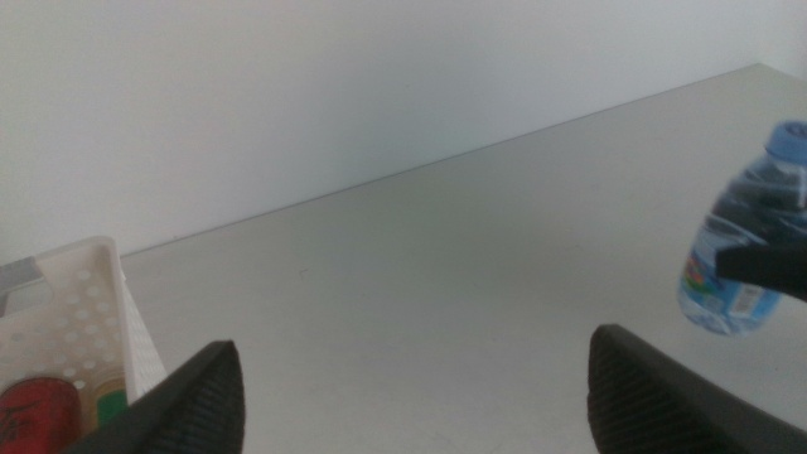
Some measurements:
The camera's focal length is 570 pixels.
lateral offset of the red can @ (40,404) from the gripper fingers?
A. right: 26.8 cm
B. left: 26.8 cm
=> B.
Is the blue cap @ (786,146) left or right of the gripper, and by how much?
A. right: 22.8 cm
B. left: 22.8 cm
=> A.
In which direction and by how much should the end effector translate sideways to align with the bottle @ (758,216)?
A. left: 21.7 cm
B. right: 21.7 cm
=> B.
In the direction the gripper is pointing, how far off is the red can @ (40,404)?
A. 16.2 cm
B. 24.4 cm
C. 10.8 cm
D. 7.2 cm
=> B.
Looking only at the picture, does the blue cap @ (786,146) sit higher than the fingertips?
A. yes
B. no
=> A.
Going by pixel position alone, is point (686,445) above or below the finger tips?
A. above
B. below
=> B.
